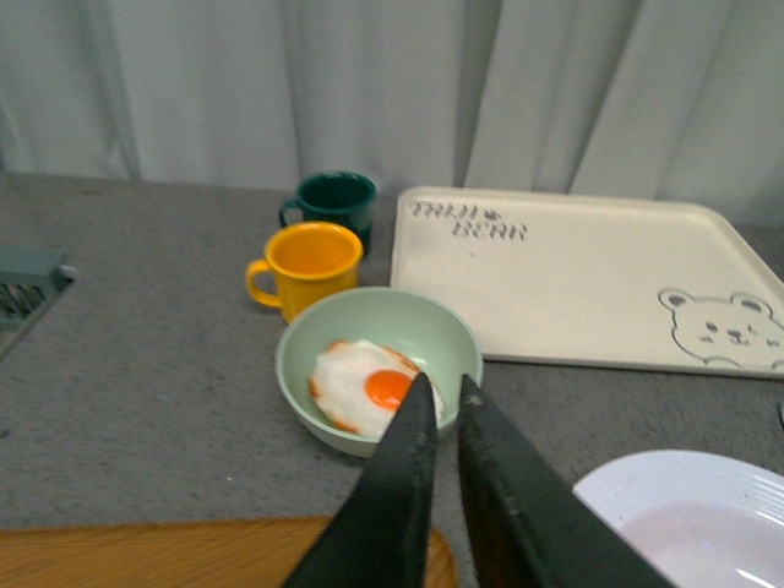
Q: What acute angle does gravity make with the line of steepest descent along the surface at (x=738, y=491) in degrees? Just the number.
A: 70
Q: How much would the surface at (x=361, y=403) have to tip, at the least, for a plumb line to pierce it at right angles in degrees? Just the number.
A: 4
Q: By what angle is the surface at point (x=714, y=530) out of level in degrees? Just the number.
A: 43
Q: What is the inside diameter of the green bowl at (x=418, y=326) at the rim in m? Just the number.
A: 0.128
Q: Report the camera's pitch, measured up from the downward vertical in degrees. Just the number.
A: 52
